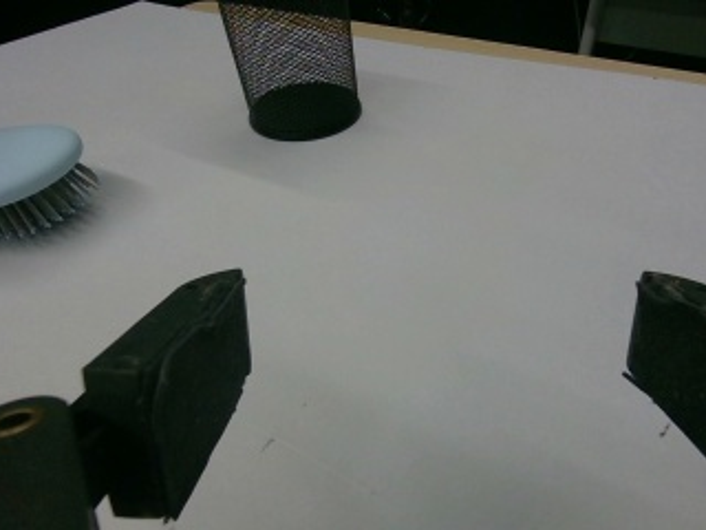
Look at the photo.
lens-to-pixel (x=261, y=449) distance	18 cm
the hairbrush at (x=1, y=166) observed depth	26 cm
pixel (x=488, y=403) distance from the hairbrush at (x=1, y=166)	26 cm
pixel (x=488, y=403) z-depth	18 cm
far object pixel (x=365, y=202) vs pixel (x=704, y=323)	pixel (x=365, y=202)
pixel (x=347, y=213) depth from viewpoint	27 cm
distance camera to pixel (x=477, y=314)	21 cm
